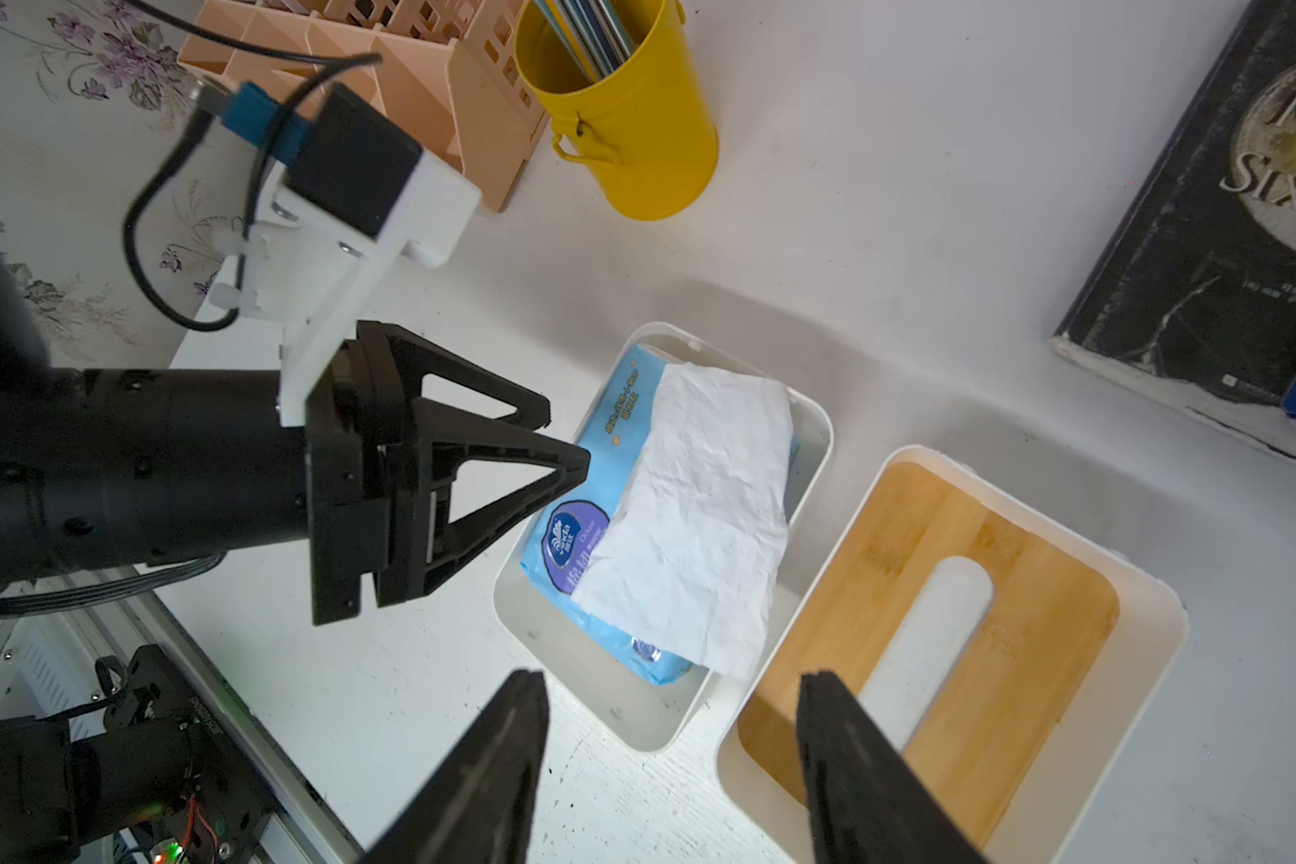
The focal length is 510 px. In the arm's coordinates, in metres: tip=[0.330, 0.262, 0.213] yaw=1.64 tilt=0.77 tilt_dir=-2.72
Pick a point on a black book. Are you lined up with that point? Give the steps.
Black book: at (1225, 234)
Spot straight below the gripper: (768, 609)
Gap right in the picture ≈ 0.220 m
Gap up in the picture ≈ 0.163 m
Picture right, in the arm's axes = (cos(yaw), sin(yaw)) = (cos(1.64), sin(1.64)) = (-0.069, 0.998)
Picture up, in the arm's axes = (-sin(yaw), cos(yaw)) = (-0.998, -0.069)
Move = gap right · picture right + gap up · picture up = 0.220 · (-0.069, 0.998) + 0.163 · (-0.998, -0.069) = (-0.178, 0.208) m
New position = tip + move = (0.330, 0.262) + (-0.178, 0.208) = (0.152, 0.470) m
Length of the move = √((-0.178)² + 0.208²) = 0.274 m
Lined up (within 0.02 m)? 0.274 ≥ 0.02, so no
